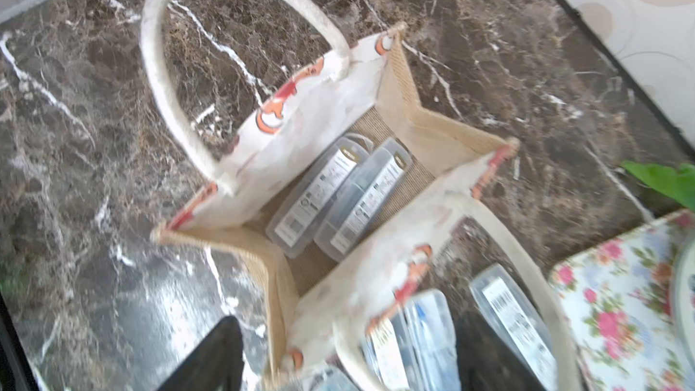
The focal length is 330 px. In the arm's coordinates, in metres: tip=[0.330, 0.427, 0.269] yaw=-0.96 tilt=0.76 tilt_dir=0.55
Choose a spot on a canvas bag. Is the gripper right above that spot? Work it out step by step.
Canvas bag: pixel (352, 91)
Where the gripper would land: (335, 277)
Error right in the picture ~ 0.010 m
Error up in the picture ~ 0.148 m
Picture right, in the arm's axes = (cos(yaw), sin(yaw)) = (cos(-0.96), sin(-0.96)) = (0.574, -0.819)
Picture up, in the arm's axes = (-sin(yaw), cos(yaw)) = (0.819, 0.574)
Move = error right * picture right + error up * picture up = 0.010 * (0.574, -0.819) + 0.148 * (0.819, 0.574) = (0.127, 0.077) m
Goal = tip + move = (0.330, 0.427) + (0.127, 0.077) = (0.457, 0.504) m
Distance to move = sqrt(0.127**2 + 0.077**2) = 0.149 m
Lined up (within 0.02 m)? 0.149 >= 0.02, so no
